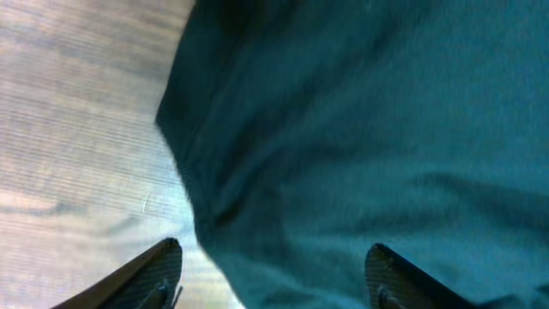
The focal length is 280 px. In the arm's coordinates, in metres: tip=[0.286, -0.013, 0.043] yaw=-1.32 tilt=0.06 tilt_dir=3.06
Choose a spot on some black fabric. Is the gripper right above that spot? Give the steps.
Black fabric: pixel (353, 112)
Where the gripper would land: (276, 169)
Gap right in the image ≈ 0.035 m
Gap up in the image ≈ 0.031 m
Image right, in the arm's axes = (cos(yaw), sin(yaw)) = (cos(-1.32), sin(-1.32)) = (0.248, -0.969)
Image up, in the arm's axes = (-sin(yaw), cos(yaw)) = (0.969, 0.248)
Move = gap right × image right + gap up × image up = 0.035 × (0.248, -0.969) + 0.031 × (0.969, 0.248) = (0.039, -0.026) m
Goal = tip + move = (0.286, -0.013) + (0.039, -0.026) = (0.325, -0.039) m
Distance to move = √(0.039² + (-0.026)²) = 0.047 m
Lined up (within 0.02 m)? 0.047 ≥ 0.02, so no
